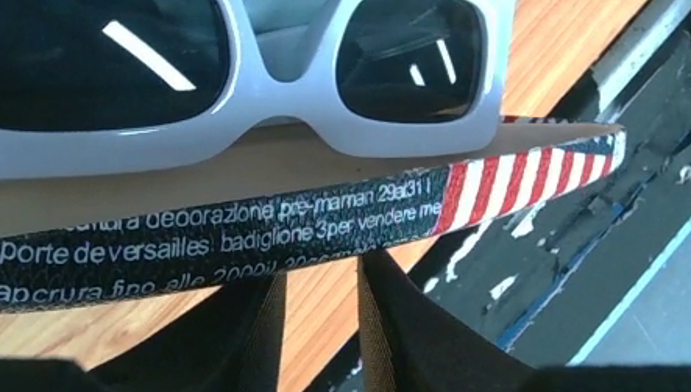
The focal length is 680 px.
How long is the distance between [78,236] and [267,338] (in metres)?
0.032

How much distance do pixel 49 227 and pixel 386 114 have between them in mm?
78

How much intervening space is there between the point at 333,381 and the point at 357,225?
0.511ft

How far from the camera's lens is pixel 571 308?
310mm

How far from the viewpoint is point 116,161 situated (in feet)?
0.391

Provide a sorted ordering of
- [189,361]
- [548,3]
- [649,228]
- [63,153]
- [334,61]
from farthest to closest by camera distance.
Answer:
[649,228], [548,3], [334,61], [63,153], [189,361]

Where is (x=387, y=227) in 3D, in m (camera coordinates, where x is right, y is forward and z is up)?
(0.006, 0.107, -0.005)

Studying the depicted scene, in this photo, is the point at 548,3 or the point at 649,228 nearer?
the point at 548,3

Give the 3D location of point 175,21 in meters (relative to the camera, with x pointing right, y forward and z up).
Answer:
(-0.031, 0.121, 0.032)

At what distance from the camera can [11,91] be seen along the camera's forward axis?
0.362ft

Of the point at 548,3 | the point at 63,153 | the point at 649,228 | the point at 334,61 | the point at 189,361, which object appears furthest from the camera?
the point at 649,228

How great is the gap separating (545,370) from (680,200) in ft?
1.070

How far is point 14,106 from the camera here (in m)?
0.111

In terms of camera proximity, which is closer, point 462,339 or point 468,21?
point 462,339

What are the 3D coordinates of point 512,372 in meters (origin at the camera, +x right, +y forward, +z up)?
(0.018, 0.076, -0.019)

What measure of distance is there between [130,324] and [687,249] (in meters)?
0.287

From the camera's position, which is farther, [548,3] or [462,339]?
[548,3]

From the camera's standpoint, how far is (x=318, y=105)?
0.451 feet

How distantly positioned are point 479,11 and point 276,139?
2.09 inches

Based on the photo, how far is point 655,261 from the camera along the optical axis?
33.7cm

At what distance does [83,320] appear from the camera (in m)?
0.176

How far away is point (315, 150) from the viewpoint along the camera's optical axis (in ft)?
0.463

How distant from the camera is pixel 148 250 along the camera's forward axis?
8.7cm
